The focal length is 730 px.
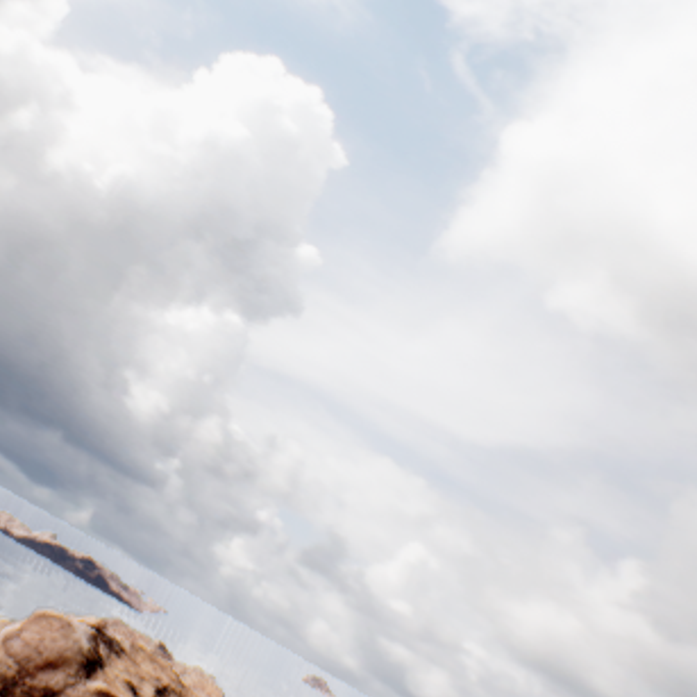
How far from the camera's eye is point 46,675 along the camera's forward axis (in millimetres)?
43396

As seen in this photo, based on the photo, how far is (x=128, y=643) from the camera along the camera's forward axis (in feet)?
205

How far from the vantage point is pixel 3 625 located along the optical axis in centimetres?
4694

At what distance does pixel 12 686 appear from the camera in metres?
42.7

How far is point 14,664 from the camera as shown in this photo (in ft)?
143

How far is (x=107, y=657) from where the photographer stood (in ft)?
165

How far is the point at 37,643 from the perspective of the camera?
44.7m

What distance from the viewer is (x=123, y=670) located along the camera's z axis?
50.6m

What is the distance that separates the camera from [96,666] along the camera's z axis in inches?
1769
